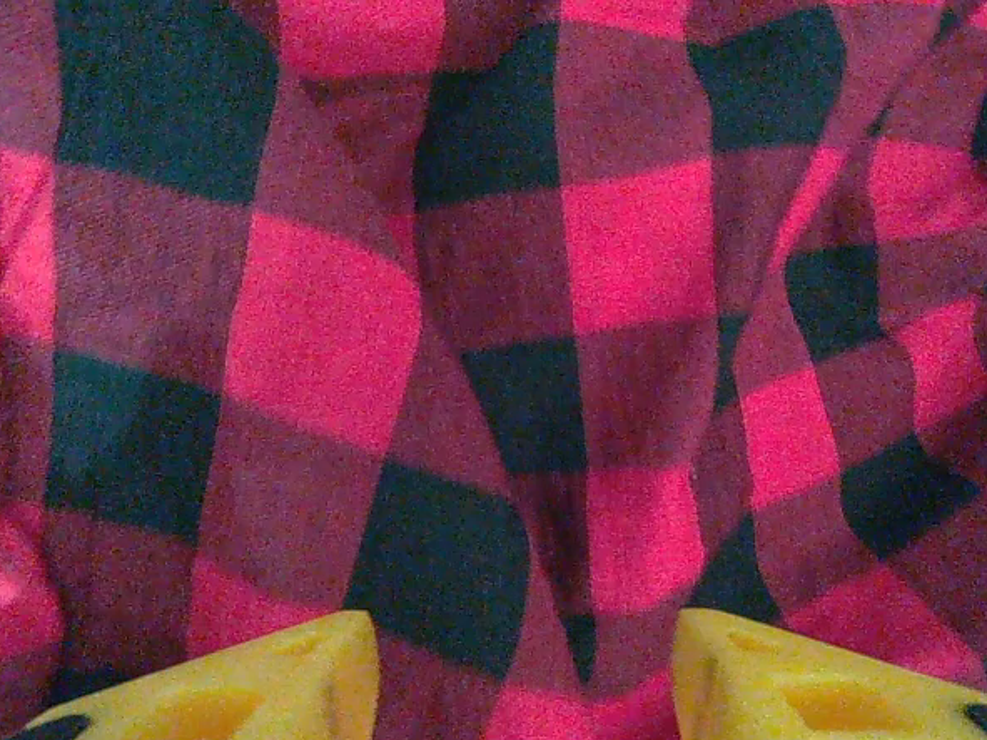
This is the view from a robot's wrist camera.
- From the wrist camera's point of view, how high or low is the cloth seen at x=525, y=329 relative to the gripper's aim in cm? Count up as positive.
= +1.2
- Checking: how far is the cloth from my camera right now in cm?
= 17.7
